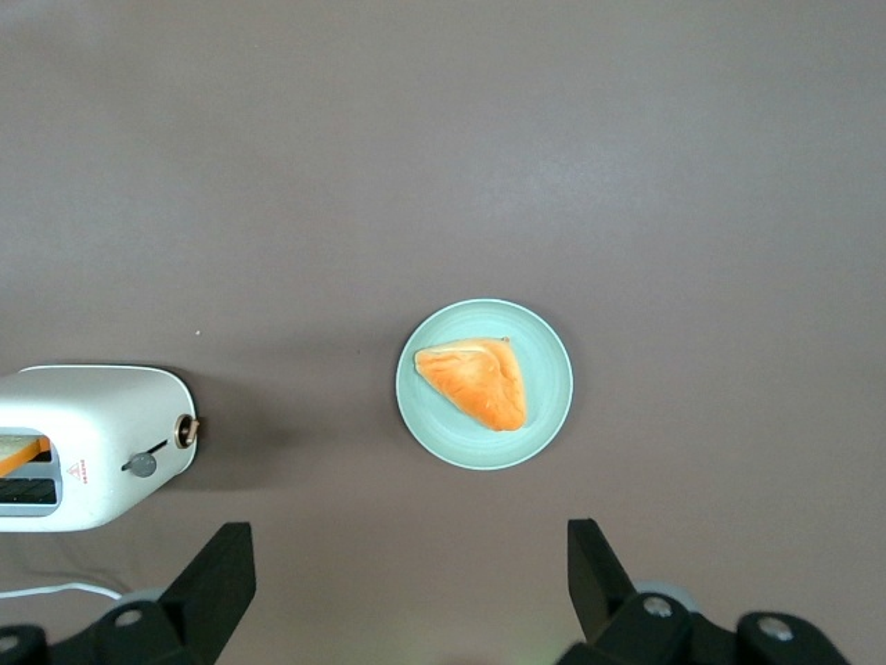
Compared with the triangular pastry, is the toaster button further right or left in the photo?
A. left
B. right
A. left
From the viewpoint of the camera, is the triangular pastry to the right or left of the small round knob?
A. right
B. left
A. right
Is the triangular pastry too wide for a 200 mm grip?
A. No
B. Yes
A. No
